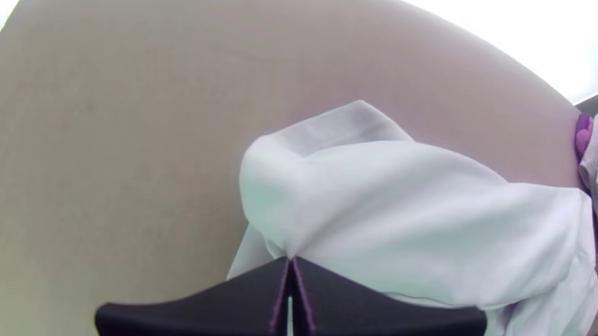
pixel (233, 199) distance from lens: 19 cm
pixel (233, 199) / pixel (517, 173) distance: 33 cm
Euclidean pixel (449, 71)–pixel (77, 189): 38 cm
